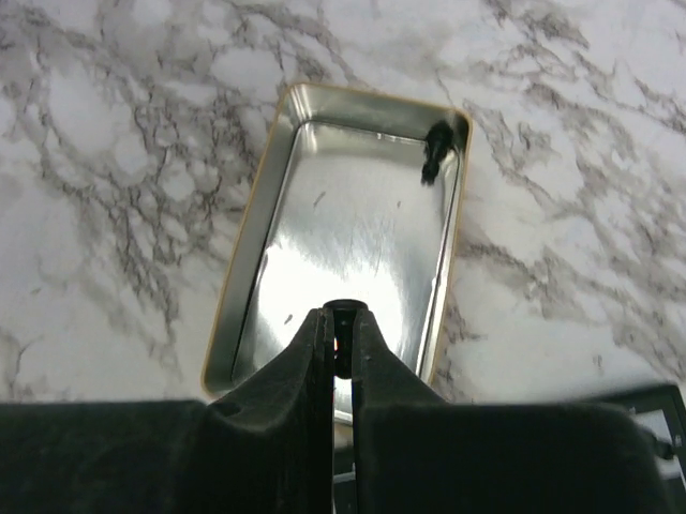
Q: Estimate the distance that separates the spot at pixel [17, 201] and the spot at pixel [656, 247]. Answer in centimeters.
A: about 43.5 centimeters
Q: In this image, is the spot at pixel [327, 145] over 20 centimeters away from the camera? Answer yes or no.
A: yes
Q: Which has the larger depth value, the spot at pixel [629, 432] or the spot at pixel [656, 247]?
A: the spot at pixel [656, 247]
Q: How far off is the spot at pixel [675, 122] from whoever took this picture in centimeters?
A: about 30.9 centimeters
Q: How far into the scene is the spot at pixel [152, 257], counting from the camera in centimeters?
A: about 31.7 centimeters
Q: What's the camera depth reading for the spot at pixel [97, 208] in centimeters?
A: about 32.9 centimeters
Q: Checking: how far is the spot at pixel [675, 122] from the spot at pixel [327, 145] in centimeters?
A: about 24.1 centimeters
